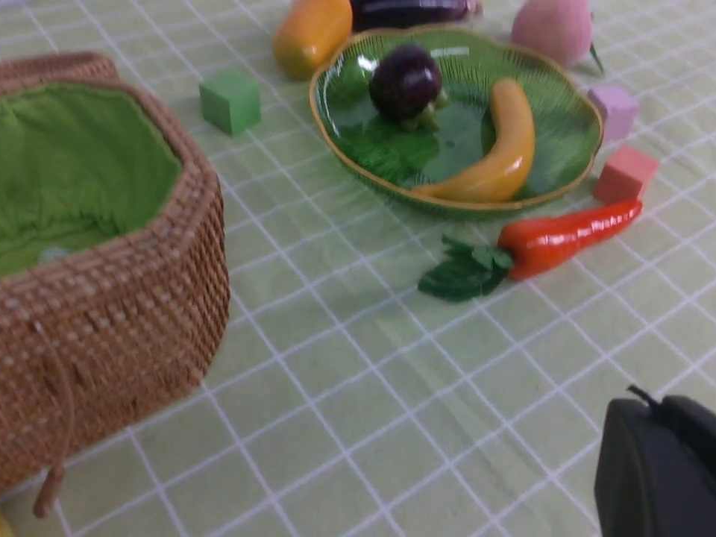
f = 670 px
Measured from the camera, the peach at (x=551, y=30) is 0.651 meters away.
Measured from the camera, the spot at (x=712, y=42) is 0.825 meters away.
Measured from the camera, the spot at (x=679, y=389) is 0.461 meters away.
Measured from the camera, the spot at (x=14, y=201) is 0.433 meters away.
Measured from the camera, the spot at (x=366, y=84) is 0.619 meters away.
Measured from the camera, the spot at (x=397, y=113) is 0.574 meters away.
